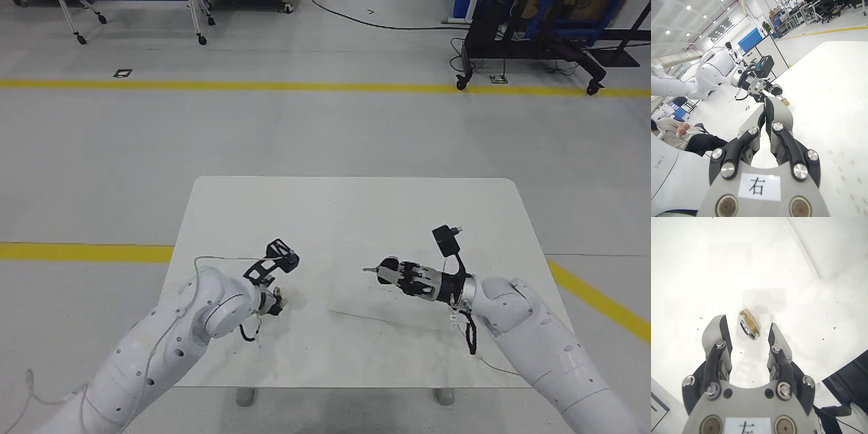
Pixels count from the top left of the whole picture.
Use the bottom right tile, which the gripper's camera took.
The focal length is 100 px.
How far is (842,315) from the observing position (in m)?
0.17

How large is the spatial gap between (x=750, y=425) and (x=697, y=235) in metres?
0.23

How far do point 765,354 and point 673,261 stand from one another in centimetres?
23.0

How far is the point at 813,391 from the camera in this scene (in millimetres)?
68

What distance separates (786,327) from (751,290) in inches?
3.42

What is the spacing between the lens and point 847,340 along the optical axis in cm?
18.3

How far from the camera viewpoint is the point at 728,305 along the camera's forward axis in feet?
0.54

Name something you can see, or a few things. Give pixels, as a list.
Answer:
- small brass padlock (750,322)

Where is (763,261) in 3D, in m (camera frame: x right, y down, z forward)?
(0.006, -0.095, 0.146)

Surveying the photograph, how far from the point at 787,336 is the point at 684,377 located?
251 mm

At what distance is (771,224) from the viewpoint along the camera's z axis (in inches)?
5.19

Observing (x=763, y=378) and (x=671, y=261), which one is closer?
(x=671, y=261)

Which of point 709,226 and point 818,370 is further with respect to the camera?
point 818,370

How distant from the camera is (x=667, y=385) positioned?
0.716 feet

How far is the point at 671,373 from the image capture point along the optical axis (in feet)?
0.68

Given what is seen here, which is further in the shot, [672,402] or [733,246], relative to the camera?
[672,402]

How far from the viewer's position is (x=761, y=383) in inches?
8.30

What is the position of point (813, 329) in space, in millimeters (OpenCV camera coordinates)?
(93, 7, 176)
